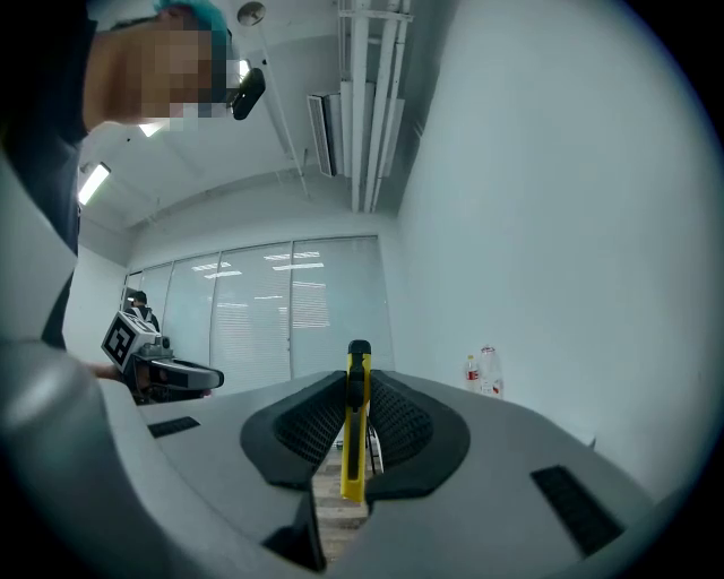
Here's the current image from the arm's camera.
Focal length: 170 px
Next: the point at [257, 259] or the point at [453, 210], which is closer to the camera?
the point at [453, 210]
What's the distance from my viewpoint to the point at [439, 316]? Roughly is fine.
124 cm
Depth to the point at [252, 221], please. Roughly is fine.
221 cm
